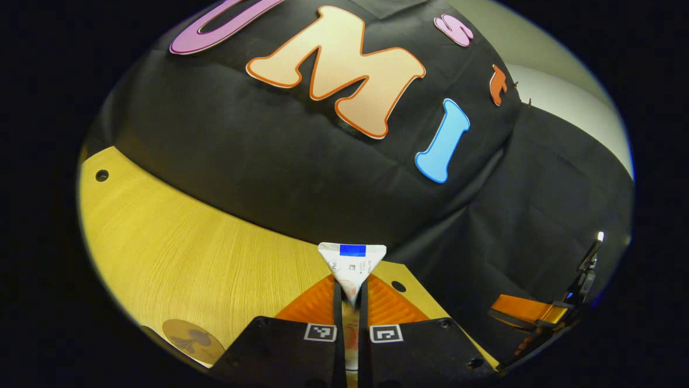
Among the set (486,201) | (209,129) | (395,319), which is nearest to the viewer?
(395,319)

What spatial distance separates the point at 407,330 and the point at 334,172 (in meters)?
0.370

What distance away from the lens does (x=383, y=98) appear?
36.1cm

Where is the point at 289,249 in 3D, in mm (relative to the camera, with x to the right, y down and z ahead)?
(-124, 139, 393)

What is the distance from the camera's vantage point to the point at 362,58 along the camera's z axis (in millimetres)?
304

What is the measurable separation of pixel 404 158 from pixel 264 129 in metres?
0.329

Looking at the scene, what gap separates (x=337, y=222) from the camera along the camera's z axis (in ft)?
1.521

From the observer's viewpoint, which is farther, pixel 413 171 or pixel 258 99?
pixel 413 171

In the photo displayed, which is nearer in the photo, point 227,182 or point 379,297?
point 379,297

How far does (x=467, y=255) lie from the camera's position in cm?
56.4

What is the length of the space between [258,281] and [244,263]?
0.046 m

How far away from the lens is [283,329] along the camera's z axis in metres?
0.057

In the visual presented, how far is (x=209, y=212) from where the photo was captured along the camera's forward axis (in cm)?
32.6

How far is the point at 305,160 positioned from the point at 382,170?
0.604 ft

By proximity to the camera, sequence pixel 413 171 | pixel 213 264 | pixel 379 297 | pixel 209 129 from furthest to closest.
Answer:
pixel 413 171
pixel 209 129
pixel 213 264
pixel 379 297

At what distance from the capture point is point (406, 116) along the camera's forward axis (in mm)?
396

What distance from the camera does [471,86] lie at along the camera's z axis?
16.03 inches

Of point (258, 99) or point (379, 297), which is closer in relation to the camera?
point (379, 297)

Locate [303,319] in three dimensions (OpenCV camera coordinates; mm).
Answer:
(-21, 70, 72)

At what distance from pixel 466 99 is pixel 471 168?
0.270m

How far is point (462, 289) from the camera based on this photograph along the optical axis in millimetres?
512

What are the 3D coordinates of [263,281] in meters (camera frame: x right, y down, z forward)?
(-0.138, 0.165, 0.261)

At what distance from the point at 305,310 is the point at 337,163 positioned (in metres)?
0.348
